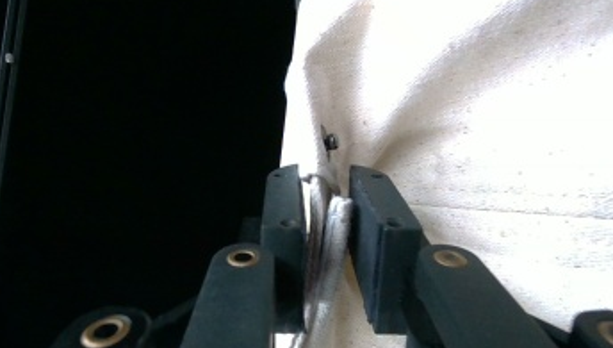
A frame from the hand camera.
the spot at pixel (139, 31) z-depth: 111.6 cm.
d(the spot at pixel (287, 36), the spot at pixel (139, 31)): 55.0 cm.
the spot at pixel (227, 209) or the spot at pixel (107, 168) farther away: The spot at pixel (227, 209).
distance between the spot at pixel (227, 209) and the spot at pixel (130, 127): 42.7 cm.
